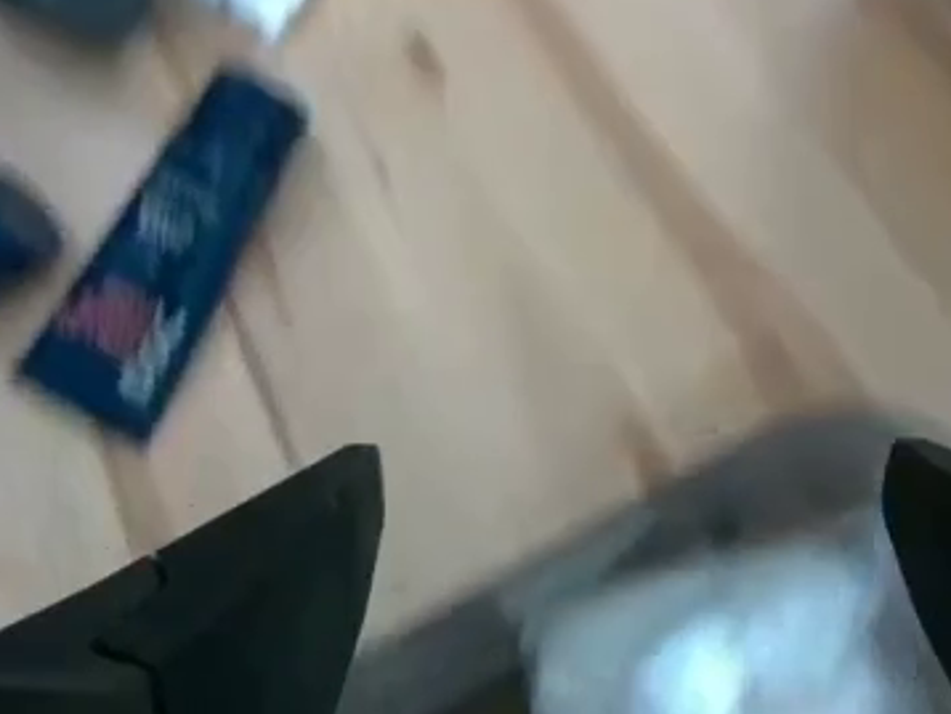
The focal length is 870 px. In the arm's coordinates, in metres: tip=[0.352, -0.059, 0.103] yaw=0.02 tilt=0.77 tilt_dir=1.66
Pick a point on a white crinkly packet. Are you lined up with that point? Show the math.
White crinkly packet: at (723, 664)
Spot straight below the gripper: (647, 573)
Gap right in the image ≈ 0.013 m
Gap up in the image ≈ -0.017 m
Image right, in the arm's axes = (cos(yaw), sin(yaw)) = (cos(0.02), sin(0.02)) = (1.000, 0.020)
Image up, in the arm's axes = (-sin(yaw), cos(yaw)) = (-0.020, 1.000)
Move = gap right * image right + gap up * image up = 0.013 * (1.000, 0.020) + (-0.017) * (-0.020, 1.000) = (0.013, -0.017) m
Goal = tip + move = (0.352, -0.059) + (0.013, -0.017) = (0.365, -0.076) m
Length of the move = sqrt(0.013^2 + (-0.017)^2) = 0.021 m
Lined up (within 0.02 m)? 0.021 >= 0.02, so no
